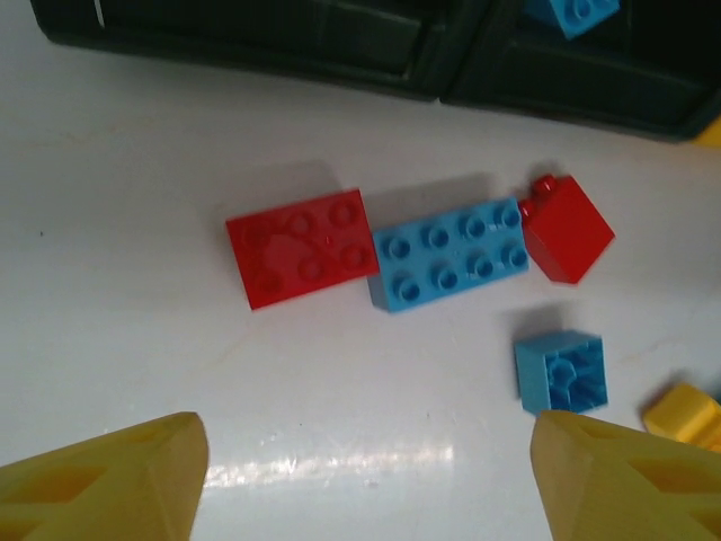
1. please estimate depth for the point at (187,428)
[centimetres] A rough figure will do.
9 cm.
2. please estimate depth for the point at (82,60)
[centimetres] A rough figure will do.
14 cm.
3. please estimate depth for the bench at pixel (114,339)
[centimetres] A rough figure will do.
15 cm.
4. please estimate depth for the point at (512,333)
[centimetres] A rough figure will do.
20 cm.
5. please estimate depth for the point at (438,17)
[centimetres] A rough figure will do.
13 cm.
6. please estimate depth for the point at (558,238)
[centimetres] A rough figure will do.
19 cm.
